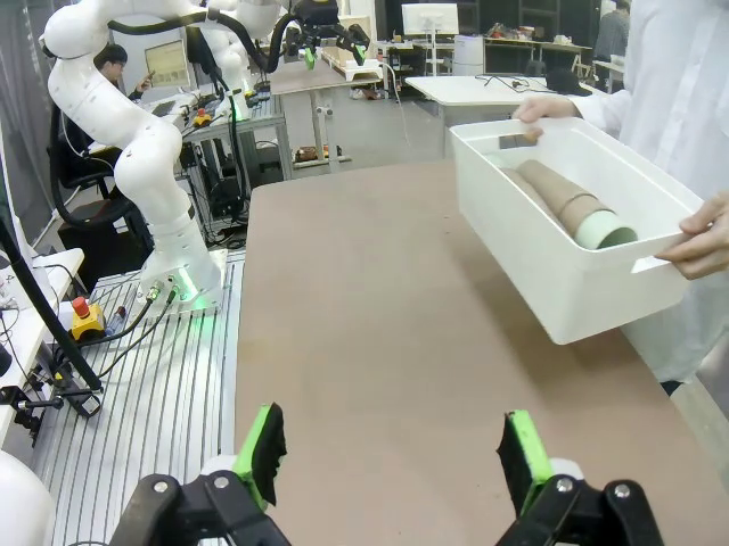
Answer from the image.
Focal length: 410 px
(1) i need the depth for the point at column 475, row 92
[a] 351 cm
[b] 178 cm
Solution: b
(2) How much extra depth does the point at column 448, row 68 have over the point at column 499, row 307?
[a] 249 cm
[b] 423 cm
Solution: b
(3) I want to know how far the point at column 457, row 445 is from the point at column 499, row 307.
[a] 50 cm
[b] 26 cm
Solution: b
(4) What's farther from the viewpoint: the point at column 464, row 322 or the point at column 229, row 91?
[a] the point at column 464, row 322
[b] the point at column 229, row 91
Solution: b
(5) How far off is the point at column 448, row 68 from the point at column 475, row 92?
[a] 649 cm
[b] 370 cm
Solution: b
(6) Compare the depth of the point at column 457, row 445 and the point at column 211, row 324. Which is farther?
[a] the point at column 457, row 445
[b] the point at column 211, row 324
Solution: b
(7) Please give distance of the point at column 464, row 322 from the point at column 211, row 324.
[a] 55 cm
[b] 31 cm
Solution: a
